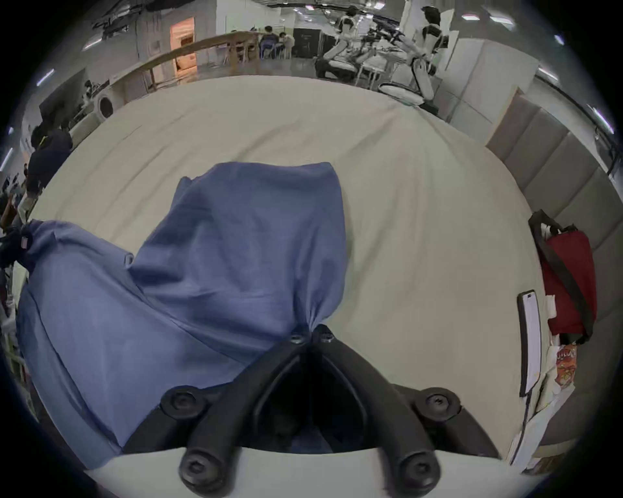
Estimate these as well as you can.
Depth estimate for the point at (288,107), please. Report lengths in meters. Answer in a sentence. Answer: Seen from the camera, the point at (288,107) lies at a depth of 0.276m.
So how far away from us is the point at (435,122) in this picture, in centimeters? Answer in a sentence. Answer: From the viewpoint of this photo, the point at (435,122) is 41.6cm away.
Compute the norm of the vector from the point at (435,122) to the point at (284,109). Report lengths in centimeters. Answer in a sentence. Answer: From the point at (435,122) to the point at (284,109) it is 50.5cm.
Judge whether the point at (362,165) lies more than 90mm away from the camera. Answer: yes
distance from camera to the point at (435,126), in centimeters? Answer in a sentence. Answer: The point at (435,126) is at a depth of 38.6cm.
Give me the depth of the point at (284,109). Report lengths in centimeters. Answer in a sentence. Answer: Seen from the camera, the point at (284,109) lies at a depth of 26.7cm.
